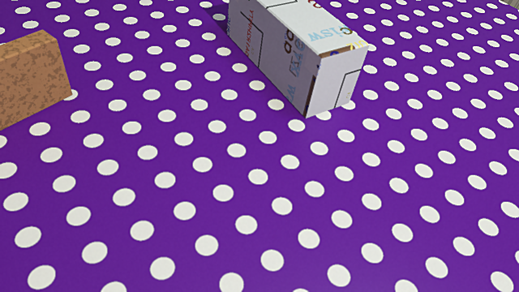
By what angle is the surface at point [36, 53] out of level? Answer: ~90 deg
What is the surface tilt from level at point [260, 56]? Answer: ~90 deg
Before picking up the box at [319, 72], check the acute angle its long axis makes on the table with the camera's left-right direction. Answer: ~59 deg
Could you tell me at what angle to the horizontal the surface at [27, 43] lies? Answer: ~1 deg
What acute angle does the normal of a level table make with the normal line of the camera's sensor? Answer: ~44 deg
